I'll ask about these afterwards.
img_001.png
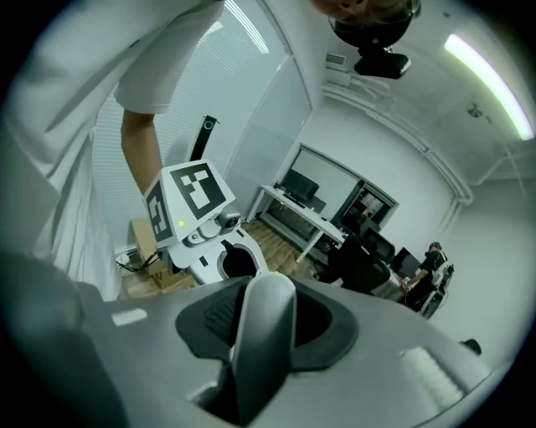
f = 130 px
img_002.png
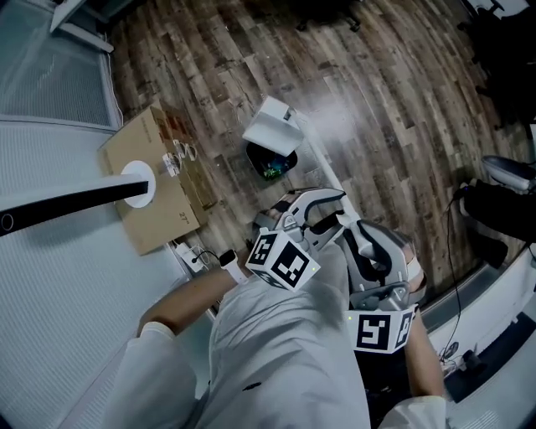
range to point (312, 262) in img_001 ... 2.26 meters.
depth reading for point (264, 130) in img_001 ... 1.34 meters.
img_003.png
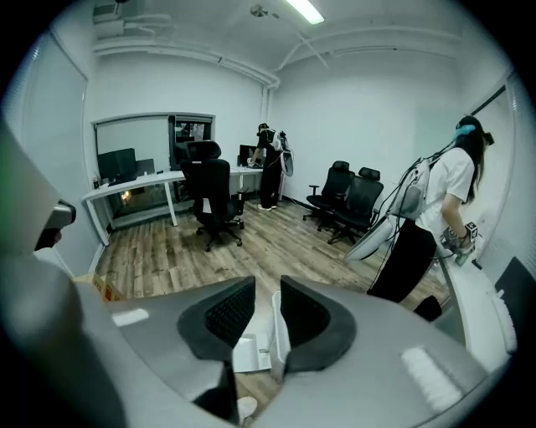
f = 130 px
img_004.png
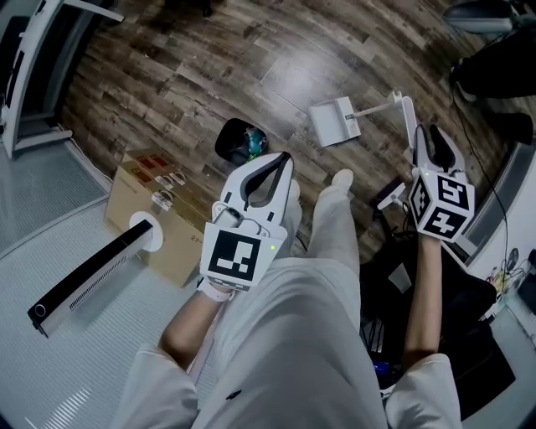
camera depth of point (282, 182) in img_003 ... 3.02 meters.
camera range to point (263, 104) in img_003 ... 2.43 meters.
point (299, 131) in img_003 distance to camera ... 2.39 meters.
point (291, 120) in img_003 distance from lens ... 2.44 meters.
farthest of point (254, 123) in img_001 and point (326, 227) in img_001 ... Point (326, 227) in img_001.
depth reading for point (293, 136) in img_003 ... 2.51 meters.
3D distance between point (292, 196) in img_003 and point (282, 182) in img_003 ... 0.43 meters.
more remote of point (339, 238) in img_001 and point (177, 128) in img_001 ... Point (339, 238) in img_001.
